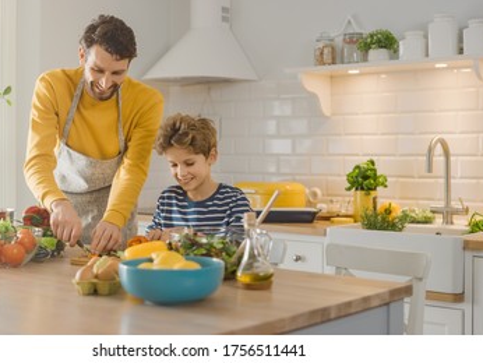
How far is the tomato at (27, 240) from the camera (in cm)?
227.3
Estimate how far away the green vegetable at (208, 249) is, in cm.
202.0
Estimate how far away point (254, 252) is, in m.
1.89
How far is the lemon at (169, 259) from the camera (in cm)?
172.7
